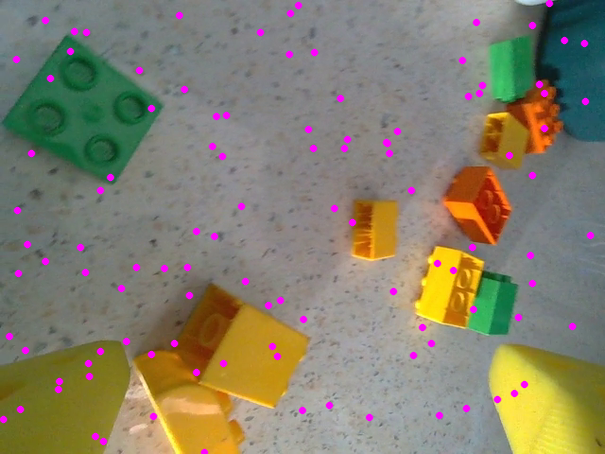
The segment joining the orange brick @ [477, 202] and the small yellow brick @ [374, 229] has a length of 9.1 cm.
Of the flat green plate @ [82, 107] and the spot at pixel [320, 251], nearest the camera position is the flat green plate @ [82, 107].
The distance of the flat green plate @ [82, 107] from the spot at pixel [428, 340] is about 25.0 cm.
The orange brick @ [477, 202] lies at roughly 24.0 cm from the camera.
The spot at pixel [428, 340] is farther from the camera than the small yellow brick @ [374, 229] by 7.0 cm.
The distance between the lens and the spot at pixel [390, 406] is 24.6 cm.
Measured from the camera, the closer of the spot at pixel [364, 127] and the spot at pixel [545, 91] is the spot at pixel [364, 127].
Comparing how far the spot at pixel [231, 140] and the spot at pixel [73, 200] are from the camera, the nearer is the spot at pixel [73, 200].
